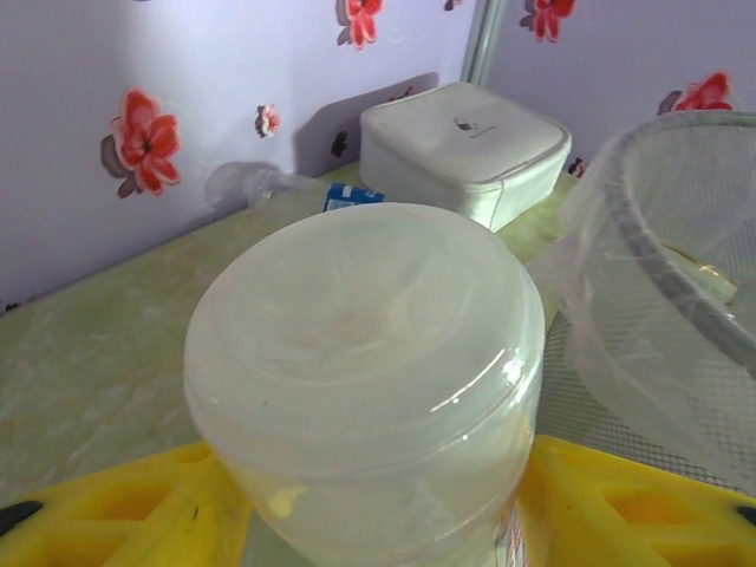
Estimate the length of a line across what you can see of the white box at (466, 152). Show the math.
Physical span ~ 29.5 cm
Edge pixels: (361, 122), (557, 179)
Span in the image = sqrt((557 - 361)**2 + (179 - 122)**2) = 204 px
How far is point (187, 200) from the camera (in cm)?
57.2
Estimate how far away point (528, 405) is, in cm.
6.2
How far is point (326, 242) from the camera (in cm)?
7.8
